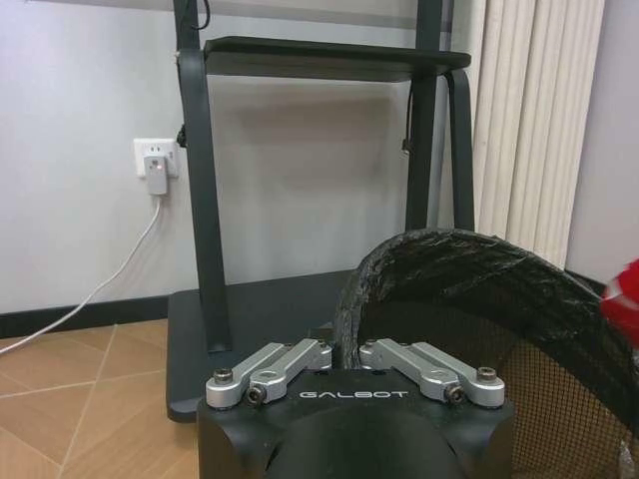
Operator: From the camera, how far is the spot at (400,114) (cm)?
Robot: The camera is 100.6 cm from the spot at (400,114).
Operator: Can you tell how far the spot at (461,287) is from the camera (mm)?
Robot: Approximately 294 mm.
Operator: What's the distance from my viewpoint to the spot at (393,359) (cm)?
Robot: 16.8 cm or so.
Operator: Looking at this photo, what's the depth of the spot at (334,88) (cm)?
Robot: About 93.7 cm.
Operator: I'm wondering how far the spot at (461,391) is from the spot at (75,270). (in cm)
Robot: ~95.8 cm
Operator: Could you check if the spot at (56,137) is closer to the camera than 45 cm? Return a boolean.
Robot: False
